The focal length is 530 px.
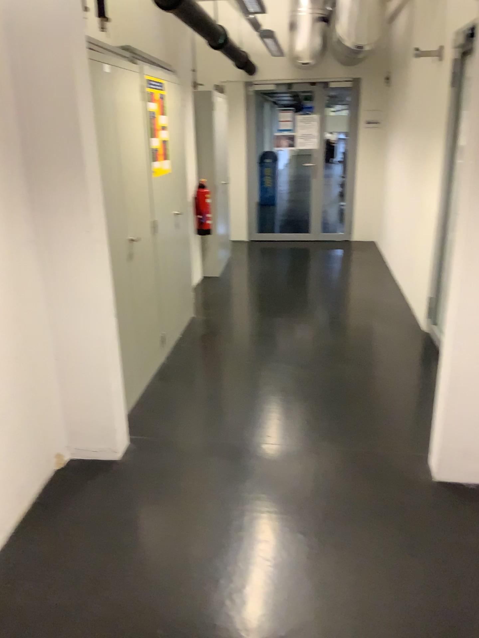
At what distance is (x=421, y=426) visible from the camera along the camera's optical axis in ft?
9.37

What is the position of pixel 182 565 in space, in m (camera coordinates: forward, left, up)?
(2.02, 0.21, -0.97)

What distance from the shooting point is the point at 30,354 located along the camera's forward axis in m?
2.31

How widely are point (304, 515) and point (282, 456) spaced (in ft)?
1.41

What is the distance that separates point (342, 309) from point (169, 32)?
8.83 ft

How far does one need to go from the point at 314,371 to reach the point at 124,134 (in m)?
1.88

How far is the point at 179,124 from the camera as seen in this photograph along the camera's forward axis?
411 centimetres

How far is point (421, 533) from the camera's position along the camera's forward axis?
83.7 inches

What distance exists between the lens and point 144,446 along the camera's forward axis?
2.73 m

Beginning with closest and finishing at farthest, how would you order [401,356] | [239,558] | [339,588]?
[339,588]
[239,558]
[401,356]

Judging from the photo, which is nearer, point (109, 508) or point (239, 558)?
point (239, 558)

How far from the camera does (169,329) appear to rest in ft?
12.9

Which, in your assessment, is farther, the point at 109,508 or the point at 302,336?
the point at 302,336

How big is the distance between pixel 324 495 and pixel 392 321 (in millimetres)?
2295

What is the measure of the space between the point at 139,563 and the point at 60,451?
82 centimetres

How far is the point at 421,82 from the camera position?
4.25m

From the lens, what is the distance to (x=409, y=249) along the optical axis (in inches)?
180

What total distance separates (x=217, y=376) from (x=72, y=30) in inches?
84.6

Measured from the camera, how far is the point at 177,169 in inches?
159

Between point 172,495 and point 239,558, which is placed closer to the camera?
point 239,558

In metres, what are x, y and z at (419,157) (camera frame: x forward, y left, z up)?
(4.35, -1.48, 1.27)

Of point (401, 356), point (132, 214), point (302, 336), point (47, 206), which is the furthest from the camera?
point (302, 336)

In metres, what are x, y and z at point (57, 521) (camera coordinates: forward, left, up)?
(2.26, 0.77, -0.89)
